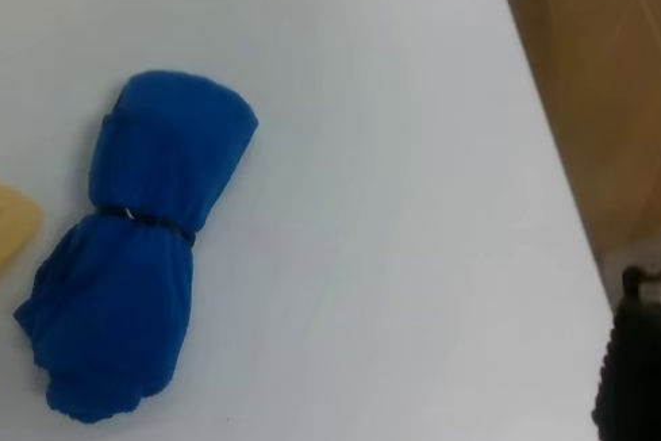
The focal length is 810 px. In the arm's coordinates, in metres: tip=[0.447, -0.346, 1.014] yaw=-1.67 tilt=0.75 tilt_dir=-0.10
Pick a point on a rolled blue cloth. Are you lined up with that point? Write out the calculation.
Rolled blue cloth: pixel (141, 236)
Where the gripper would land, going straight down: (259, 435)
Offset right in the picture ≈ -0.053 m
Offset up in the picture ≈ 0.084 m
Picture right, in the arm's axes = (cos(yaw), sin(yaw)) = (cos(-1.67), sin(-1.67)) = (-0.099, -0.995)
Picture up, in the arm's axes = (-sin(yaw), cos(yaw)) = (0.995, -0.099)
Move = offset right × picture right + offset up × picture up = -0.053 × (-0.099, -0.995) + 0.084 × (0.995, -0.099) = (0.089, 0.044) m
New position = tip + move = (0.447, -0.346) + (0.089, 0.044) = (0.536, -0.302) m
Distance to move = √(0.089² + 0.044²) = 0.099 m
Lined up (within 0.02 m)? 0.099 ≥ 0.02, so no
